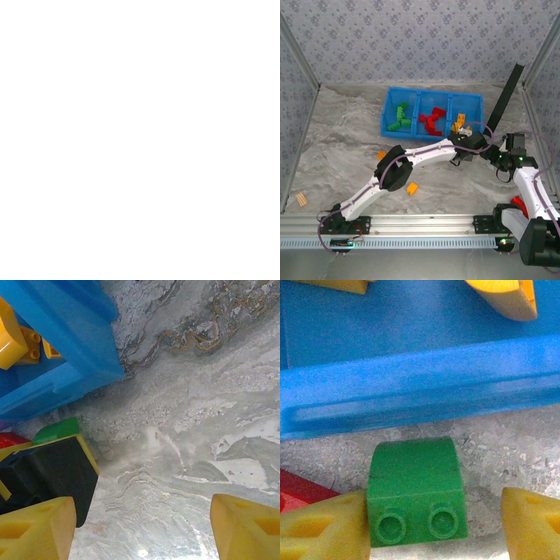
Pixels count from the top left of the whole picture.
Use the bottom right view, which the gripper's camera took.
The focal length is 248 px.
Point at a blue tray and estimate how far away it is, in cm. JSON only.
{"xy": [437, 393], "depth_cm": 5.6}
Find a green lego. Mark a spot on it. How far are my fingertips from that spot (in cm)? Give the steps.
Where the fingertips would meet: at (437, 502), depth ≈ 9.3 cm
Green lego: at (415, 484), depth ≈ 7.9 cm
Forward = object depth − fingertip depth = 7.9 − 9.3 = -1.4 cm
Right of the fingertips ≈ -0.7 cm
Down from the fingertips ≈ -1.1 cm
Total distance = √(forward² + right² + down²) = √((-1.4)² + (-0.7)² + (-1.1)²) = 1.9 cm
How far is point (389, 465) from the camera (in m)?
0.088
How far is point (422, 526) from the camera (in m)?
0.075
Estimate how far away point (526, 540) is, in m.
0.068
